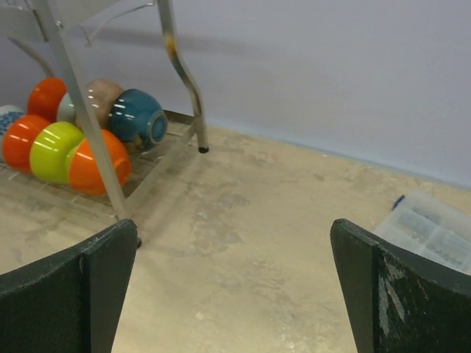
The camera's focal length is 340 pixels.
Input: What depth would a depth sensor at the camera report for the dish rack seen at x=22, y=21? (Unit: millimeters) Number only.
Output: 311
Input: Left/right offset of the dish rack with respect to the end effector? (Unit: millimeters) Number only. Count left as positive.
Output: +199
